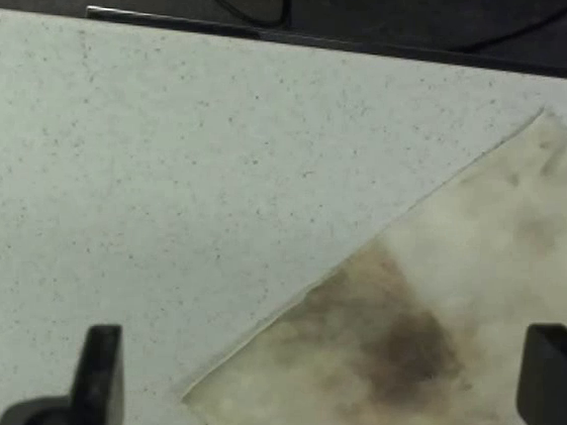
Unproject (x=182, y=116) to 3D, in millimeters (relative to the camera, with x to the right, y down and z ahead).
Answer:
(-60, -57, 436)

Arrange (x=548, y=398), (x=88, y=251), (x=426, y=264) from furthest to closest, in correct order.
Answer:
(x=426, y=264) → (x=88, y=251) → (x=548, y=398)

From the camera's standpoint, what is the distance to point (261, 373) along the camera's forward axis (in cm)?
48.8

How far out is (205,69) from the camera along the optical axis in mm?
431

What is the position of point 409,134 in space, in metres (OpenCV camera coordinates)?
(0.074, -0.046, 0.465)

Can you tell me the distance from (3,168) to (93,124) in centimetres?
6.0

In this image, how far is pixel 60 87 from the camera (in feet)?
1.368

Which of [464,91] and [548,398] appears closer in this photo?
[548,398]

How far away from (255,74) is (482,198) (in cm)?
16.1

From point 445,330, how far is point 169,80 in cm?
24.0

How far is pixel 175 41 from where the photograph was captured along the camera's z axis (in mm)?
424

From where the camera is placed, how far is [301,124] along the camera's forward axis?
451 mm

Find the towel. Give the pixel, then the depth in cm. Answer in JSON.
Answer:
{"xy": [467, 294], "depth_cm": 49.4}

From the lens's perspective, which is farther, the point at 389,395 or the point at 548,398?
the point at 389,395

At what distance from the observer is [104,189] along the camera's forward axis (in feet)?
1.436

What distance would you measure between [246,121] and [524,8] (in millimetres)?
1087

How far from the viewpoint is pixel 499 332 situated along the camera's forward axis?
0.504 m

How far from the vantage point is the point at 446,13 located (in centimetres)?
136.9
